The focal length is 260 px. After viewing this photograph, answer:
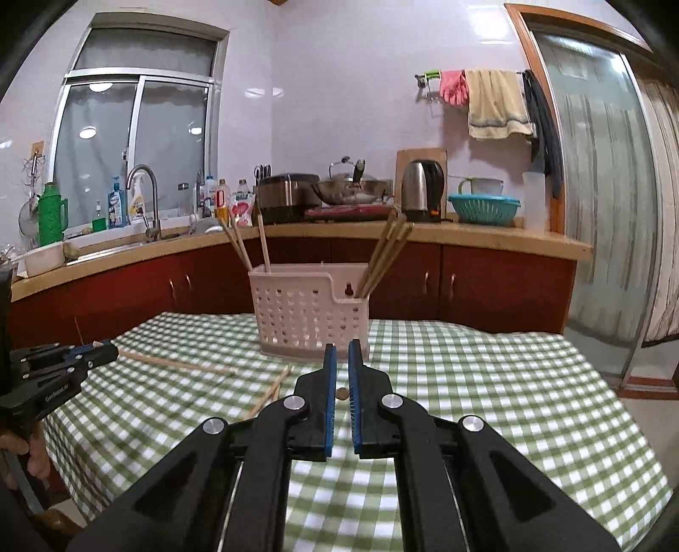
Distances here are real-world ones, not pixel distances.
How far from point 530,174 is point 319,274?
85.6 cm

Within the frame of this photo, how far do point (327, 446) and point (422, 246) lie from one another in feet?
2.192

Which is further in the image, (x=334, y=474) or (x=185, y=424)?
(x=185, y=424)

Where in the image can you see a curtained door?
(594,191)

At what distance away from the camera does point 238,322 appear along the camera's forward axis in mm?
563

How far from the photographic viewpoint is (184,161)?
4.341 feet

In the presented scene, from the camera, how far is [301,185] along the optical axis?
112.1 cm

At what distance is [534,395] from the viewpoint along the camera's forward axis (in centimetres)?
26.7

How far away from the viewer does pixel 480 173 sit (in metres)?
0.983

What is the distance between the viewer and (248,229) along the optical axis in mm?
988

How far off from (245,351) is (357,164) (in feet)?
2.091

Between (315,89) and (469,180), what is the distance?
1.181m

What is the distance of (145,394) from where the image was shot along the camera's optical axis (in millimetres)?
290

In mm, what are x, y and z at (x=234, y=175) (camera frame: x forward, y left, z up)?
(1474, 690, 714)

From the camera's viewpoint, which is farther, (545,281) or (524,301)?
(524,301)

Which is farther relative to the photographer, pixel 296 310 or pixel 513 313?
pixel 513 313

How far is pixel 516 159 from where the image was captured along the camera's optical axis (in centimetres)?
85.9

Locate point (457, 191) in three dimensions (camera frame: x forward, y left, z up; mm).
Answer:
(915, -458, 375)
